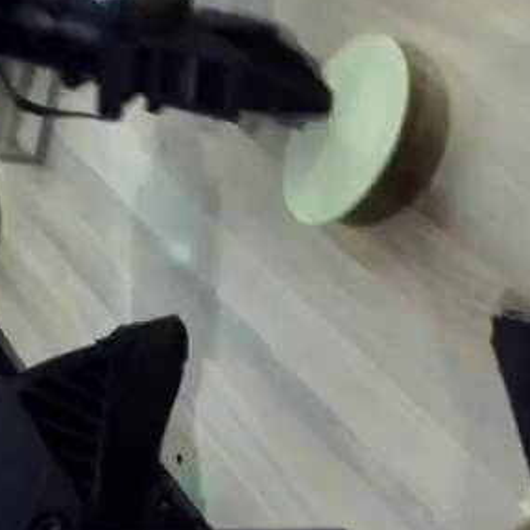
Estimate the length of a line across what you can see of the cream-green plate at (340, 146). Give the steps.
Real size ≈ 11.6 cm
Opposite edges: (303, 220), (395, 41)
Apparent size = √((395 - 303)² + (220 - 41)²) = 201 px
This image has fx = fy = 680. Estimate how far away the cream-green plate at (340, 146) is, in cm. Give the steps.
Depth = focal length × real size / apparent size = 680 × 11.6 / 201 = 39.2 cm
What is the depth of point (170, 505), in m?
0.514
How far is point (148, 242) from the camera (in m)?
0.547
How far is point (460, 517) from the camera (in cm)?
37.1
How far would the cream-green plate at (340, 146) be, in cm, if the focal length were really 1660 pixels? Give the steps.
Depth = focal length × real size / apparent size = 1660 × 11.6 / 201 = 95.8 cm
